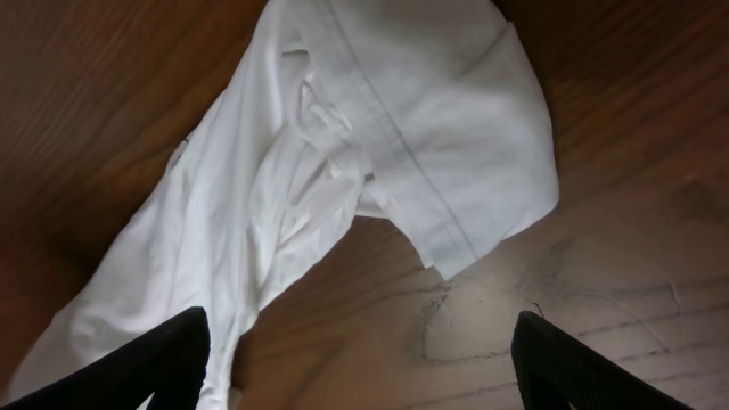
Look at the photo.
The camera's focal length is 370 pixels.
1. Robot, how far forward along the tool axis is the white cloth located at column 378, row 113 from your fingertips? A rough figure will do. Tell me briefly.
The white cloth: 12 centimeters.
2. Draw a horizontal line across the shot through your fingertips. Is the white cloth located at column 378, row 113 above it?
Yes.
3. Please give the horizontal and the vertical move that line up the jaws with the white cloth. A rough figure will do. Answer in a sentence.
1 centimeter to the right and 3 centimeters up should do it.
